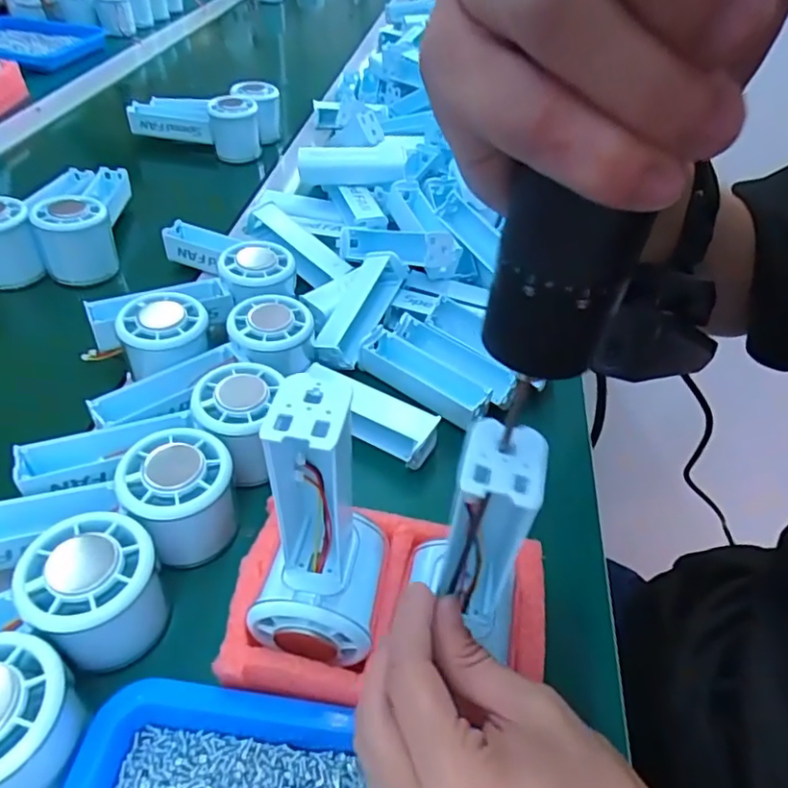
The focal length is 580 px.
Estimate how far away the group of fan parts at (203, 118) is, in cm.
72.3
